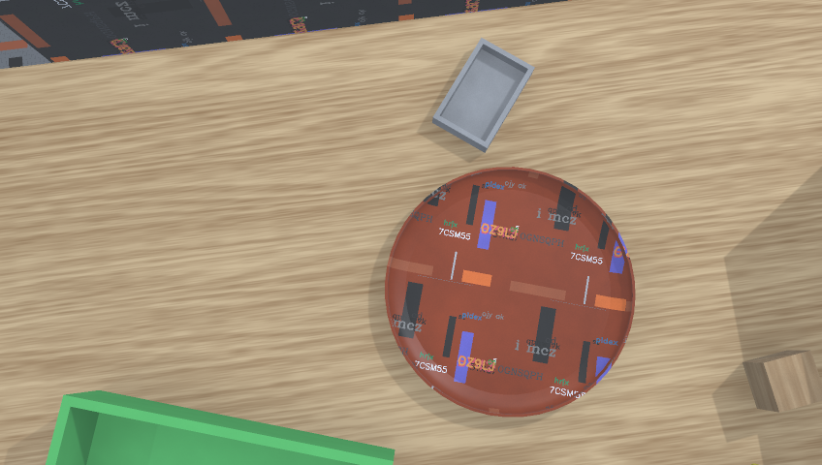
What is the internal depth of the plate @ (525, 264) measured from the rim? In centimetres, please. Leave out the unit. 1
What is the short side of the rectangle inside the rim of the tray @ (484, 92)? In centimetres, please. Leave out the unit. 4
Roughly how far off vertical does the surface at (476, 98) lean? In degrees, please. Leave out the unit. 90
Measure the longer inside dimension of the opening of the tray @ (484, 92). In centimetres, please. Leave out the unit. 7
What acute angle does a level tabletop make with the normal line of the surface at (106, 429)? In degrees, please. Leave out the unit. 90
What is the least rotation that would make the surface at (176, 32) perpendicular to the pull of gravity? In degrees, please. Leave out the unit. 90
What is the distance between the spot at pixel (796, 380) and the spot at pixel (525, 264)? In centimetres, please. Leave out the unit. 20
